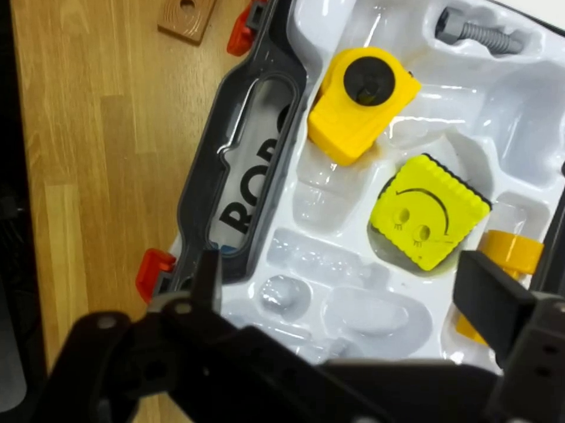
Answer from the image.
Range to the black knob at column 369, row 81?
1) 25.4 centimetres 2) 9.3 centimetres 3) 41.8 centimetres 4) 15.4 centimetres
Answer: 1
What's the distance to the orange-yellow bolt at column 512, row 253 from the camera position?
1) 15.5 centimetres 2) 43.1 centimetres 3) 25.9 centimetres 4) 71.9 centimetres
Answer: 3
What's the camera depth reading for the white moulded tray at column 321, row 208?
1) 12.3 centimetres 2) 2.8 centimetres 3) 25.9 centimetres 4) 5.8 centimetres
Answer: 3
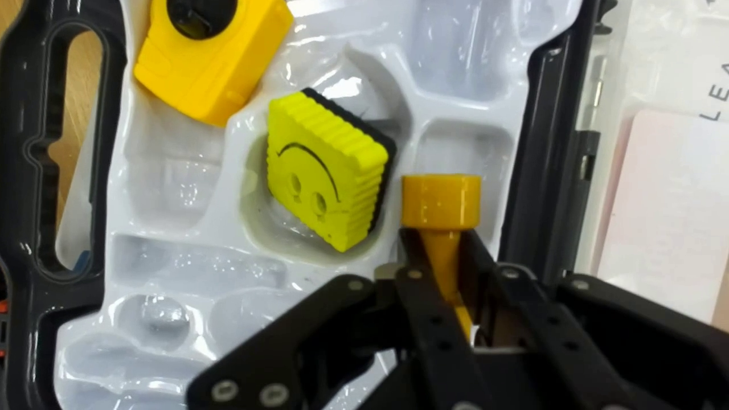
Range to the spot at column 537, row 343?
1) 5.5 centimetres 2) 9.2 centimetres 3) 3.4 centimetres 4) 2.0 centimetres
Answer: 2
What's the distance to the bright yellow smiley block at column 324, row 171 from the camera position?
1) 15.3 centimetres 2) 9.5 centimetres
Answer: 1
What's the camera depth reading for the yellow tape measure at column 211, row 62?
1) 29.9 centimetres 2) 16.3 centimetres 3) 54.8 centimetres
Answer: 2
